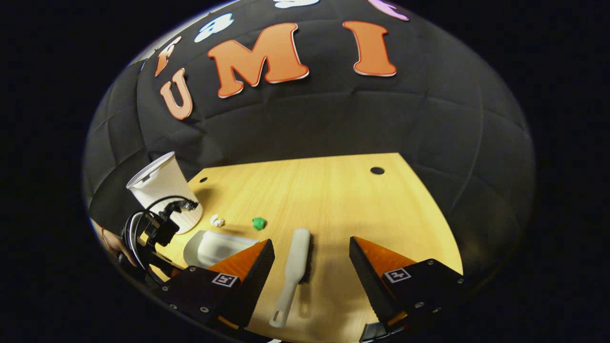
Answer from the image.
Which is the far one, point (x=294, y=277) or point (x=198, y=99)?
Point (x=198, y=99)

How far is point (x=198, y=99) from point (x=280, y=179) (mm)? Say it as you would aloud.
Five hundred fifty-one millimetres

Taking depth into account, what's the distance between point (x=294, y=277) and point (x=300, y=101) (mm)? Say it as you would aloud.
Five hundred forty-eight millimetres

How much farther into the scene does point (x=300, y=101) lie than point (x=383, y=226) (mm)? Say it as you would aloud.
One hundred fifty-five millimetres

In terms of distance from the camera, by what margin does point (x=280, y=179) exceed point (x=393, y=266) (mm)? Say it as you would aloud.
Four hundred eighty millimetres

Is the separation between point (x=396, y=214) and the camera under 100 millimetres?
No

